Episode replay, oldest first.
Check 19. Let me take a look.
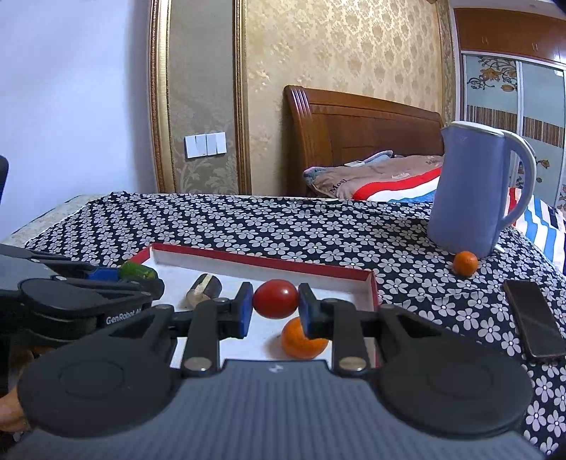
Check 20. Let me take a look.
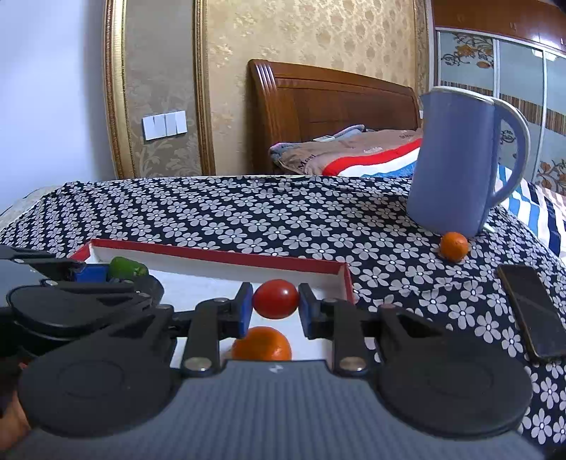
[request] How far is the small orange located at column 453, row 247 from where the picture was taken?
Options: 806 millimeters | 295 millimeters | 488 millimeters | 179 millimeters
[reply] 295 millimeters
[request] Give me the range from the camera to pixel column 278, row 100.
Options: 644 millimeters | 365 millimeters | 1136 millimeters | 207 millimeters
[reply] 1136 millimeters
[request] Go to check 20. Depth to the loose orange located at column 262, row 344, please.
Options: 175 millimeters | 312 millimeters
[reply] 175 millimeters
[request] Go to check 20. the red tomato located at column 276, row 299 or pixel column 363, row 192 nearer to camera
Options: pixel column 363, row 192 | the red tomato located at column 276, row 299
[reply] the red tomato located at column 276, row 299
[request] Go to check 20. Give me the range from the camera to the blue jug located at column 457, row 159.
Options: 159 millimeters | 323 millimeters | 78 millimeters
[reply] 323 millimeters
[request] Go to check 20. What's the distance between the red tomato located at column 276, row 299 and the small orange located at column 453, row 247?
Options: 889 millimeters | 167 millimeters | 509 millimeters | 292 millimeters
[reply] 292 millimeters
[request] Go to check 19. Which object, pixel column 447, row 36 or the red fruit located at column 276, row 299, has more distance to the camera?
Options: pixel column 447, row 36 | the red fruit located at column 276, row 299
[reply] pixel column 447, row 36
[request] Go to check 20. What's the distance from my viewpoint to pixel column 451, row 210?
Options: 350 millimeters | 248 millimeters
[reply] 350 millimeters
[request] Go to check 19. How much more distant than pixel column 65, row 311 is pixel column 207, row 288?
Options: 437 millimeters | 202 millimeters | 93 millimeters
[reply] 202 millimeters
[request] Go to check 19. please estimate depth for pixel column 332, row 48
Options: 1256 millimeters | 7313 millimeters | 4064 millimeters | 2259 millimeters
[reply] 1256 millimeters
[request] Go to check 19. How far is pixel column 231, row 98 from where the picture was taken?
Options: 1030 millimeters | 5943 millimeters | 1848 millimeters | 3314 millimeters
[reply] 1030 millimeters
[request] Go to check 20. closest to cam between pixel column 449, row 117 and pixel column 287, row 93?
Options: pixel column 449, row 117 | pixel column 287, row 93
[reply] pixel column 449, row 117
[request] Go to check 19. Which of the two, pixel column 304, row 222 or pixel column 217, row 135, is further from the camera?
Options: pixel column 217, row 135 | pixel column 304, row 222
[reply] pixel column 217, row 135
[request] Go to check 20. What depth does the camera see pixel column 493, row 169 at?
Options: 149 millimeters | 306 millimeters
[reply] 306 millimeters
